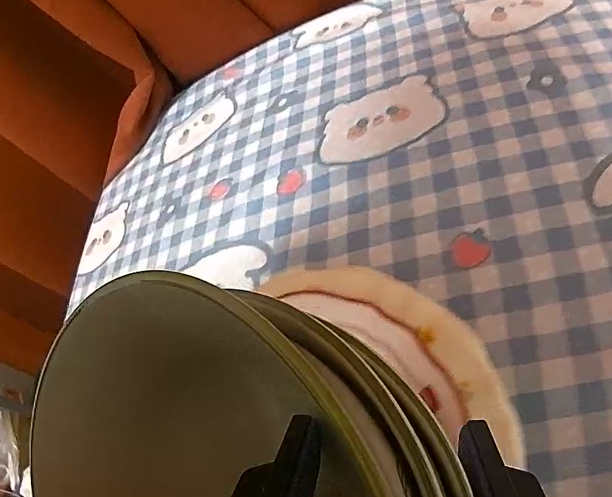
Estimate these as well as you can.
1. Where along the depth axis is pixel (x=333, y=261), counting from the camera?
(A) 0.169 metres
(B) 0.060 metres
(C) 0.283 metres
(D) 0.101 metres
C
2. Where along the depth axis is pixel (x=238, y=71), counting from the camera?
(A) 0.112 metres
(B) 1.034 metres
(C) 0.493 metres
(D) 0.235 metres
C
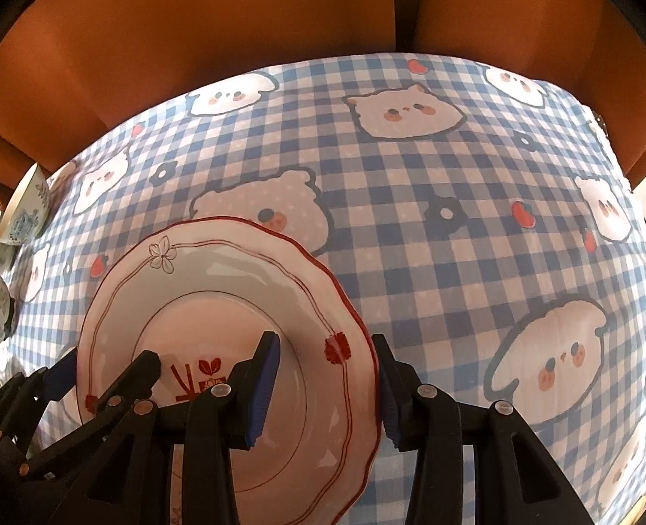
3. Where along the depth axis is pixel (x=130, y=308), counting from the camera?
(A) 0.075 metres
(B) 0.045 metres
(C) 0.027 metres
(D) 0.124 metres
D
4. Where along the depth axis is pixel (x=215, y=337), counting from the camera?
(A) 0.126 metres
(B) 0.065 metres
A
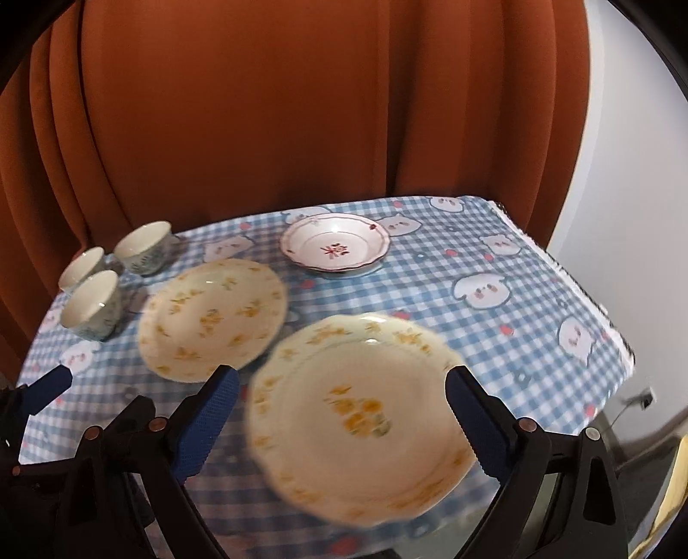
5. Where along the depth axis is pixel (x=395, y=300), counting from the camera?
(A) 0.357 metres
(B) 0.076 metres
(C) 0.165 metres
A
6. Where along the depth axis is pixel (x=428, y=250), counting from the camera?
(A) 0.212 metres
(B) 0.099 metres
(C) 0.047 metres
(D) 0.451 metres
D
